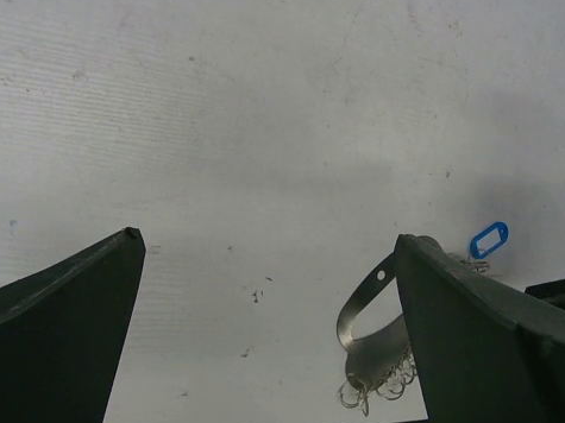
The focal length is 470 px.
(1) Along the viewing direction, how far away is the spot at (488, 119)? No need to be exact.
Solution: Maybe 42 centimetres.
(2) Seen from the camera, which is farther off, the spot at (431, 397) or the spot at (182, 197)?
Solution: The spot at (182, 197) is more distant.
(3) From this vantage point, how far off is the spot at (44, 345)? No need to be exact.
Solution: I'd estimate 9 centimetres.
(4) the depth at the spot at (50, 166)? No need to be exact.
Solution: Close to 28 centimetres.
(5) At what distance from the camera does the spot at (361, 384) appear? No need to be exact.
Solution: Around 39 centimetres.
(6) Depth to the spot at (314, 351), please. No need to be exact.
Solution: The spot at (314, 351) sits about 37 centimetres away.
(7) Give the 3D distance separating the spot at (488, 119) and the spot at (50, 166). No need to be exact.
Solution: They're about 36 centimetres apart.
